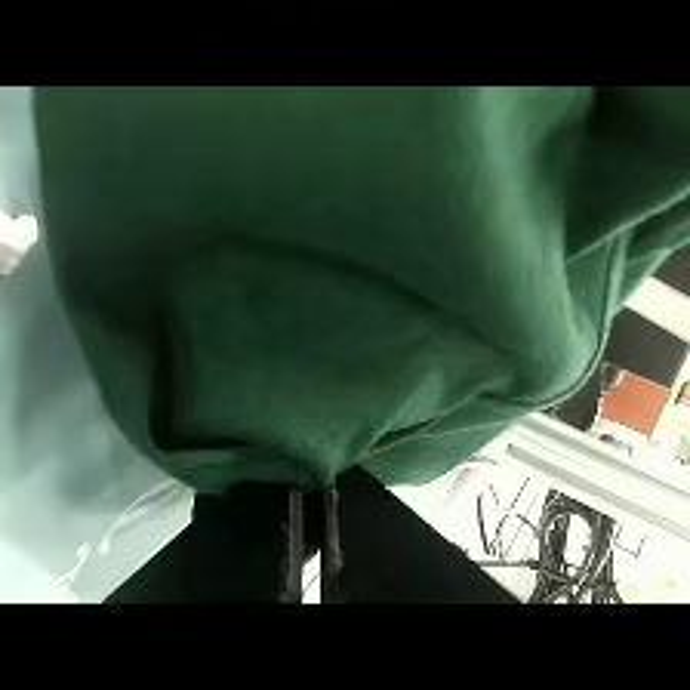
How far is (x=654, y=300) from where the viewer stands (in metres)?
0.475
